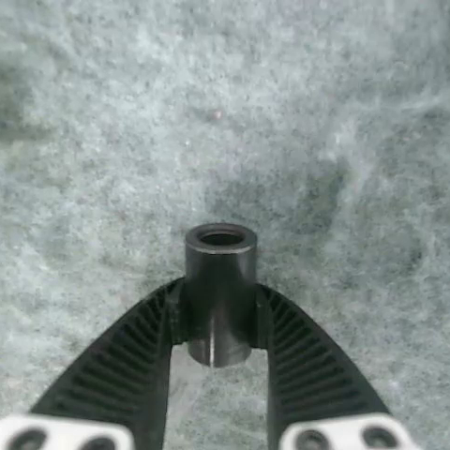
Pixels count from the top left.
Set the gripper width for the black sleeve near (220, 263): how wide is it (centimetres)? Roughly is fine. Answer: Close to 2 centimetres.
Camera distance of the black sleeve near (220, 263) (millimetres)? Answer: The black sleeve near (220, 263) sits about 106 millimetres away.
